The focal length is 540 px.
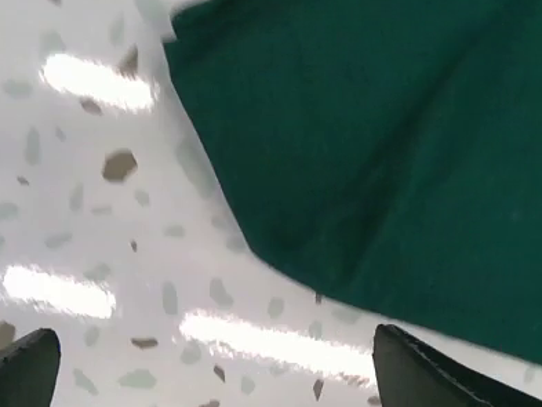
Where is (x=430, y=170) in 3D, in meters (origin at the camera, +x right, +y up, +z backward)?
(0.085, 0.017, -0.293)

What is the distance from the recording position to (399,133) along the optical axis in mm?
291

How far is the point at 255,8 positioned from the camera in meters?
0.275

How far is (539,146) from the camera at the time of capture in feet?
0.988

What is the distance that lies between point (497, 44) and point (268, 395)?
226 millimetres

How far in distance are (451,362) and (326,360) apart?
0.641 ft

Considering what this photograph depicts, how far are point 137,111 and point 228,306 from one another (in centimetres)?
11.3

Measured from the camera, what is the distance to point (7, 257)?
271mm

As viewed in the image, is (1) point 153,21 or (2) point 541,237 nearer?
(1) point 153,21

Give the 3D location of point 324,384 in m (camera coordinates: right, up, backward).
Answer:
(0.031, -0.103, -0.302)

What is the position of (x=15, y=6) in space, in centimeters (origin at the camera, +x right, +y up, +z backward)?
(-12.4, 9.6, -26.1)

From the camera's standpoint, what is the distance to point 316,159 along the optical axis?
286 mm

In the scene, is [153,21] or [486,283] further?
[486,283]

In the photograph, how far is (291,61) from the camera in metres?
0.279

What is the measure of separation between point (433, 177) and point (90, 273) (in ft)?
0.624

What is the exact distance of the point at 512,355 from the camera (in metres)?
0.313

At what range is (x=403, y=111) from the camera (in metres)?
0.290

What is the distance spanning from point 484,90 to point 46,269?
0.250 m

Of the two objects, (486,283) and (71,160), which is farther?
(486,283)

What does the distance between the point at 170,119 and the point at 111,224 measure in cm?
6.2

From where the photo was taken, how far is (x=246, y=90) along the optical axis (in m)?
0.277
